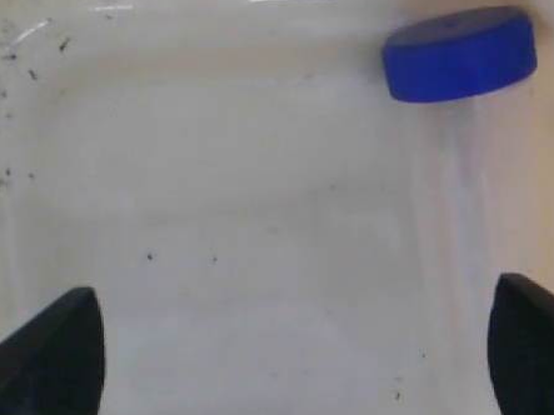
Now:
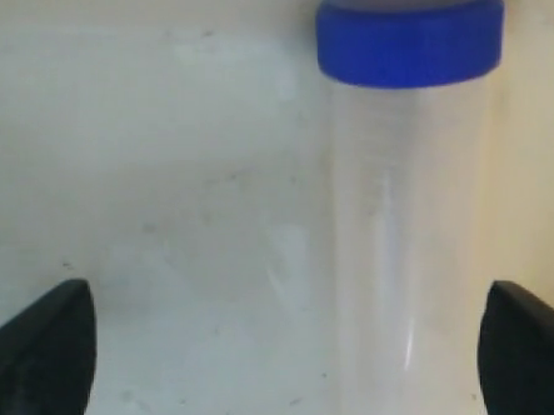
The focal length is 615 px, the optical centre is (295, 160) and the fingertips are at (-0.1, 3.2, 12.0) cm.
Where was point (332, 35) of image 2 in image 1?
[395, 67]
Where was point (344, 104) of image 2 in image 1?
[412, 119]
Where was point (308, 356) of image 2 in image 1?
[410, 339]
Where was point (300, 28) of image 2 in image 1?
[374, 64]
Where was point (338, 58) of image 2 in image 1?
[402, 83]
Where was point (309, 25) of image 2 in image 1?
[378, 61]
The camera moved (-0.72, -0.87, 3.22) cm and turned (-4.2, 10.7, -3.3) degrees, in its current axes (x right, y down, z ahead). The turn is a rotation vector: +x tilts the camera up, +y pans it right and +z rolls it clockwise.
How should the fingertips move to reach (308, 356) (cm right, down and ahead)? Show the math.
Same point in image 1: (410, 339)
Lens distortion: small
With the camera's turn undone = (410, 339) rotated by (4.2, -10.7, 3.3) degrees = (284, 291)
Parallax in y = 291 - 356 = -65 px
Pixels from centre = 291 - 160 = 131 px
Depth = (focal length * move down - pixels from centre * move ahead) / parallax = (615 * (-0.87) - 131 * 3.22) / (-65) = (-535.05 - 421.82) / (-65) = -956.87 / (-65) = 14.7 cm
Right of the camera = (x - centre x) * depth / focal length = (308 - 295) * 14.7 / 615 = 0.3 cm
Down from the camera = (y - centre y) * depth / focal length = (356 - 160) * 14.7 / 615 = 4.7 cm
From the fingertips = (right, down, depth) - fingertips = (0.3, 4.7, 14.7) - (-0.1, 3.2, 12.0) = (0.4, 1.5, 2.7) cm
Between the fingers? no
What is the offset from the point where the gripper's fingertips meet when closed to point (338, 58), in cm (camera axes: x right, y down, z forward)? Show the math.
Same point in image 1: (402, 83)
Lens distortion: small
With the camera's turn undone = (402, 83) rotated by (4.2, -10.7, 3.3) degrees = (292, 41)
Parallax in x = 292 - 338 = -46 px
Pixels from centre = 292 - 295 = -3 px
Depth = (focal length * move right - pixels from centre * move ahead) / parallax = (615 * (-0.72) - (-3) * 3.22) / (-46) = (-442.8 - (-9.66)) / (-46) = -433.14 / (-46) = 9.4 cm
Right of the camera = (x - centre x) * depth / focal length = (338 - 295) * 9.4 / 615 = 0.7 cm
Down from the camera = (y - centre y) * depth / focal length = (58 - 160) * 9.4 / 615 = -1.6 cm
From the fingertips = (right, down, depth) - fingertips = (0.7, -1.6, 9.4) - (-0.1, 3.2, 12.0) = (0.8, -4.8, -2.6) cm
Between the fingers? no
